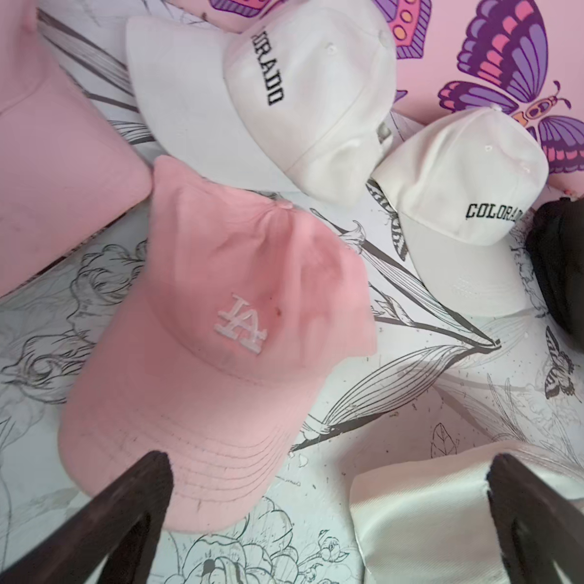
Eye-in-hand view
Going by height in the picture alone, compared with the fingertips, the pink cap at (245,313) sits higher.
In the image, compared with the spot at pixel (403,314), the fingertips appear lower.
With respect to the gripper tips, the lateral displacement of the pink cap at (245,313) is 2 inches left.
